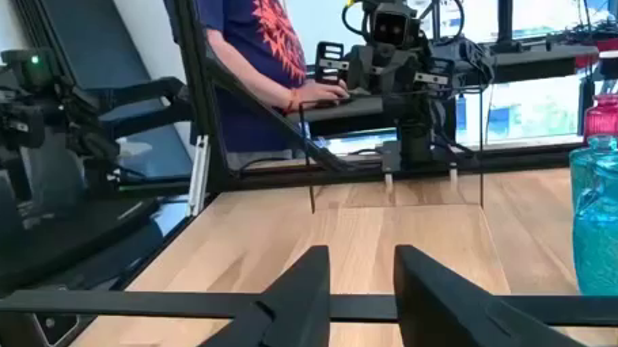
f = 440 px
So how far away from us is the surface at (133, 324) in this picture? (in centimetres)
Estimated at 43.9 centimetres.

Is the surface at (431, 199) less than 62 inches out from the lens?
yes

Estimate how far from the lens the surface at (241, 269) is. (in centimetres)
The surface at (241, 269) sits about 51.9 centimetres away.

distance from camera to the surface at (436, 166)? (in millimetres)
About 740 millimetres.

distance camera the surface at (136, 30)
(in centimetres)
271.6 centimetres.

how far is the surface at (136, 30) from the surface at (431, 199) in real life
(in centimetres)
My estimate is 256.7 centimetres.

